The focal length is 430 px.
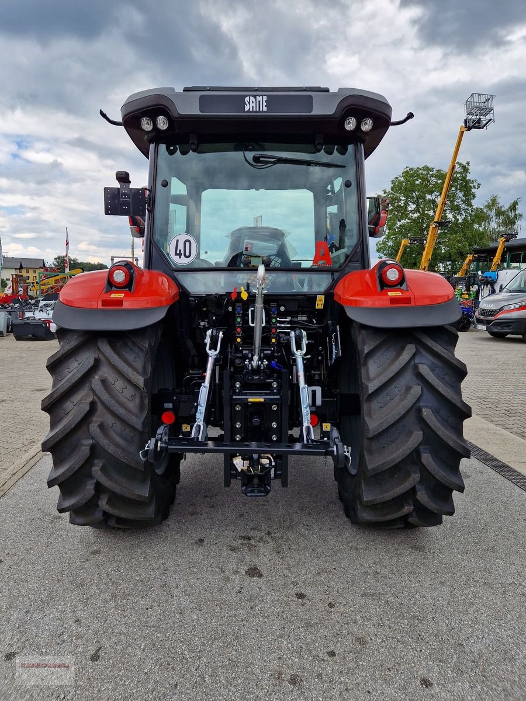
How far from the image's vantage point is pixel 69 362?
2.31m

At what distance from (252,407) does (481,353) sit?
34.5ft

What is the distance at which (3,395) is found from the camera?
652cm

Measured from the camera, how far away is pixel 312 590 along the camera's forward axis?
215 centimetres

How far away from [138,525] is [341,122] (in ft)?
8.88

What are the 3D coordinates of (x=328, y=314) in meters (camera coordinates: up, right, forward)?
(0.24, 0.44, 2.85)

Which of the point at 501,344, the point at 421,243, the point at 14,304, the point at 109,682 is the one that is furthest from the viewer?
the point at 421,243

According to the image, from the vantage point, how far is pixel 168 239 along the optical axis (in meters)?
2.93

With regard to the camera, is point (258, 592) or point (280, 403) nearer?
point (258, 592)

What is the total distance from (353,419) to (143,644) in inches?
72.6

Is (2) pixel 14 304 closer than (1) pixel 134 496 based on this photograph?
No

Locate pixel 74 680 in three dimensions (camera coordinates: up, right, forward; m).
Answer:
(-1.26, -0.72, 1.64)

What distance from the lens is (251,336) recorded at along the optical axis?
2840 mm

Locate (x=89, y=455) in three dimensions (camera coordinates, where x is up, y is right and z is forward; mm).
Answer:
(-539, -890, 2201)

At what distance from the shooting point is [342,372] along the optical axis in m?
2.92

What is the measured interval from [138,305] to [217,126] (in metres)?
1.31

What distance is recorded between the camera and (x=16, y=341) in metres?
13.5

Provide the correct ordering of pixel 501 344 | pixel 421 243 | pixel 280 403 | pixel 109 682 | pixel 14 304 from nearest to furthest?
1. pixel 109 682
2. pixel 280 403
3. pixel 501 344
4. pixel 14 304
5. pixel 421 243

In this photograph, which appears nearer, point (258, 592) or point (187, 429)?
point (258, 592)

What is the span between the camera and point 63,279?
91.7ft

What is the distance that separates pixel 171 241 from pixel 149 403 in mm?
1200

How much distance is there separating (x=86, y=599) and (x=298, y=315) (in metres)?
2.00

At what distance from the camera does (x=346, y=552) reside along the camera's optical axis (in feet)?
8.08
